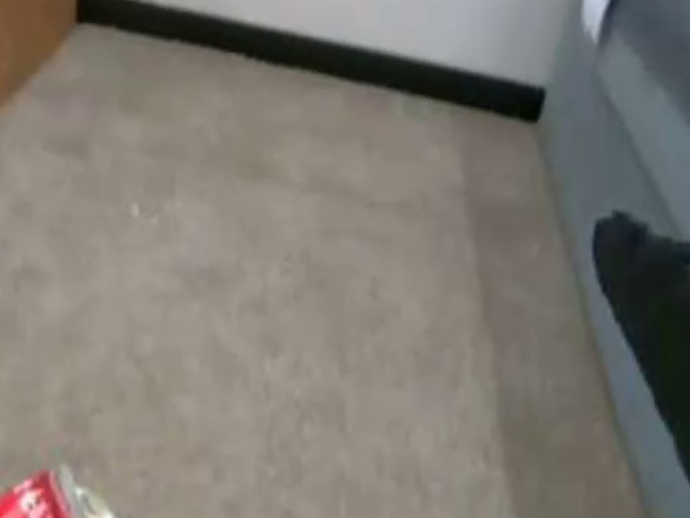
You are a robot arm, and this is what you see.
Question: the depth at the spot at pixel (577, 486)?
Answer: 0.728 metres

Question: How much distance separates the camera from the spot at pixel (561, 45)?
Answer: 1.212 metres

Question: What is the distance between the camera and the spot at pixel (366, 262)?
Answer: 0.927 metres

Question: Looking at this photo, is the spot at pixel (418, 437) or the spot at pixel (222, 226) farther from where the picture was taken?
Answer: the spot at pixel (222, 226)

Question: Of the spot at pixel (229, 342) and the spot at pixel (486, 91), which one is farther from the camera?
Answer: the spot at pixel (486, 91)

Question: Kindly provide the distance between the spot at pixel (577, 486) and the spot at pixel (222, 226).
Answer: 0.450 metres

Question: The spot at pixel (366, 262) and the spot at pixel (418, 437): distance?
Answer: 0.239 metres

